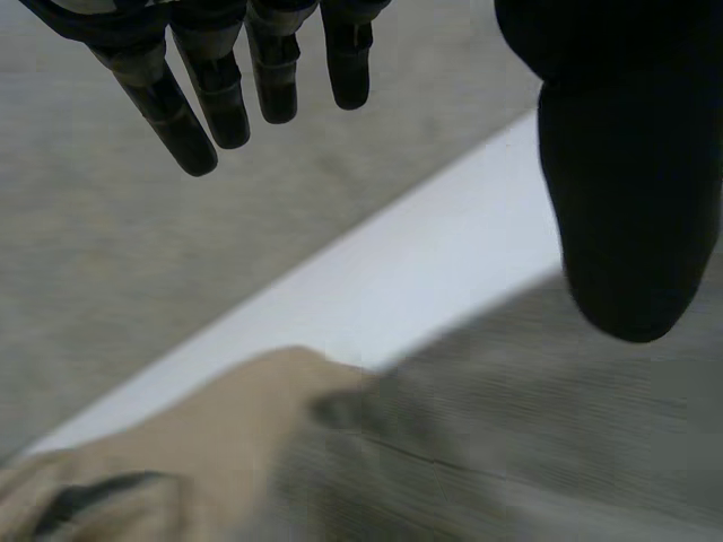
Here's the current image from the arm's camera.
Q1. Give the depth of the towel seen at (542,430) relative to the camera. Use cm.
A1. 23.6 centimeters

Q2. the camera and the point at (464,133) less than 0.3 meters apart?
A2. no

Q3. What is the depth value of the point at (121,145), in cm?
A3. 53.8 centimeters

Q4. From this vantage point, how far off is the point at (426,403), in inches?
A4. 10.7 inches

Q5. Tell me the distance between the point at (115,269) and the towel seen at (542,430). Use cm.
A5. 53.7 centimeters

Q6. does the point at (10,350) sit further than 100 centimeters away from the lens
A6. no

